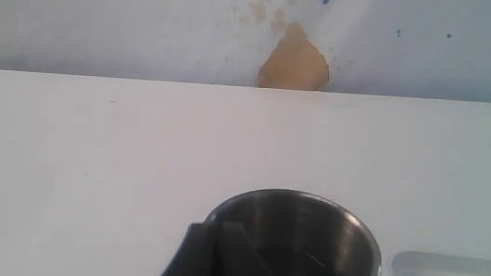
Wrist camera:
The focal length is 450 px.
Robot, how far up or down in your own frame do you need to shift to line up with the tumbler in inches? -> 3.5 down
does the gripper need to shift left to line up with the tumbler
(yes/no) -> No
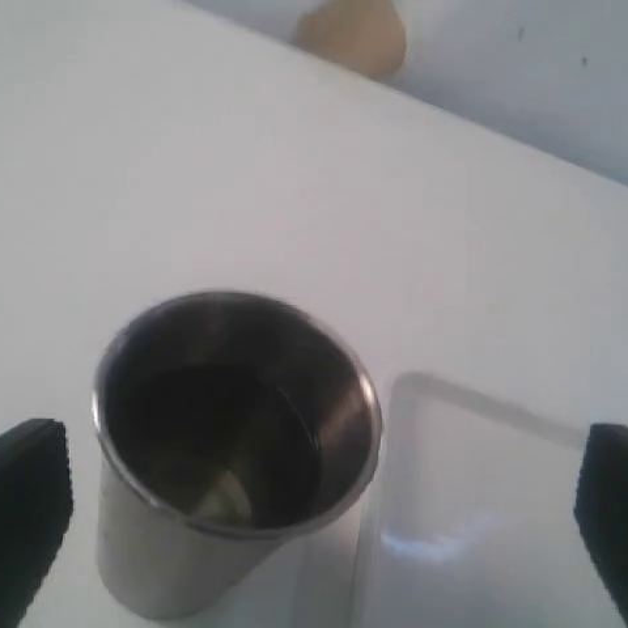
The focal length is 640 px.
Robot, how far up or down in your own frame do you need to shift to line up with the white tray at pixel x=475, y=523 in inches? -> 6.4 down
does the gripper need to shift left to line up with the steel tumbler at pixel x=234, y=444
(yes/no) -> Yes
